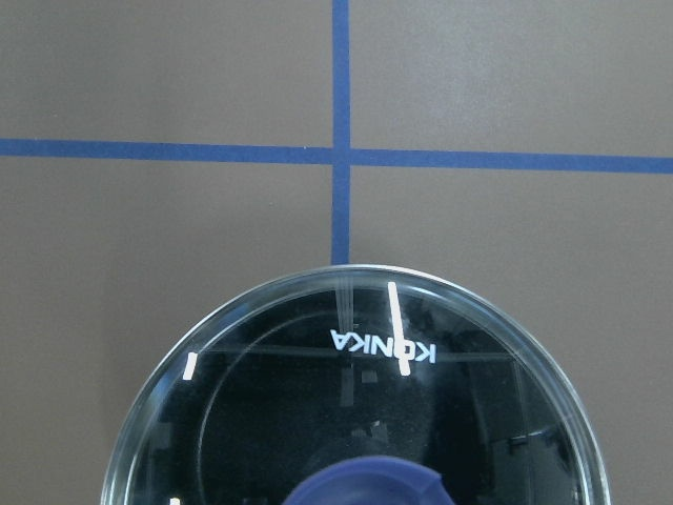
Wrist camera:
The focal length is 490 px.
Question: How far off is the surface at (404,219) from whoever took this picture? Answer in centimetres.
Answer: 27.7 centimetres

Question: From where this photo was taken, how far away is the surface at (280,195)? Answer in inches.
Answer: 10.9 inches

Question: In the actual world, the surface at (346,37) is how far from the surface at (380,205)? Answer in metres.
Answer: 0.104 metres

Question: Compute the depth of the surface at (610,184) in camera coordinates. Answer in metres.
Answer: 0.285 metres

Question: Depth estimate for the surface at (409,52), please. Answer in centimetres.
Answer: 29.1 centimetres

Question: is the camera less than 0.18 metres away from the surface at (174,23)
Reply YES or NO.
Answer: NO

